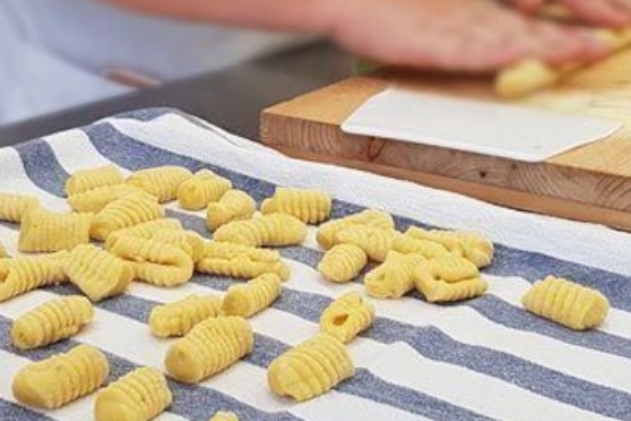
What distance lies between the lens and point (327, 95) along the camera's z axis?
945mm

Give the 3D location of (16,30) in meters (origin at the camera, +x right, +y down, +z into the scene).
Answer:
(-0.26, -0.16, 1.33)

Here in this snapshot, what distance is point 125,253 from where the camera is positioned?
0.69m

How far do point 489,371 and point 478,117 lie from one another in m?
0.33

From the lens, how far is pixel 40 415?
0.56m

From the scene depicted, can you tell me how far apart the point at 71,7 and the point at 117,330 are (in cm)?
69

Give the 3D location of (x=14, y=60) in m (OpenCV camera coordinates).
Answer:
(-0.26, -0.13, 1.32)

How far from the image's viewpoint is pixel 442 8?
103cm

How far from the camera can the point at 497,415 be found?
0.57 metres

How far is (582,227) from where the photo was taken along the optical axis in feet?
2.38

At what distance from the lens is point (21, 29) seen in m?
1.32

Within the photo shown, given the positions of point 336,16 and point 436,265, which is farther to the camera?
point 336,16

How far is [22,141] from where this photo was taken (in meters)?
0.87

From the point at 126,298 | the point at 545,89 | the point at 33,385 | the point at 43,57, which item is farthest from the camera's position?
the point at 43,57

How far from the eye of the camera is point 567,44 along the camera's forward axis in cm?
101

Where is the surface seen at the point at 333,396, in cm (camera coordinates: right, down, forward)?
(1, 7, 58)

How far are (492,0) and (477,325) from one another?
749mm

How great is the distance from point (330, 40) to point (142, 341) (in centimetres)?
57

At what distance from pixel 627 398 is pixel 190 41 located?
2.54ft

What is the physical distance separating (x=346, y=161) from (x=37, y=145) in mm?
183

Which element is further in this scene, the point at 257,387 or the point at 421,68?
the point at 421,68

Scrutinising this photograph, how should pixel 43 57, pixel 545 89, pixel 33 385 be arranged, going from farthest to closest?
pixel 43 57
pixel 545 89
pixel 33 385

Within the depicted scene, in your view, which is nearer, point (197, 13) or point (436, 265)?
point (436, 265)
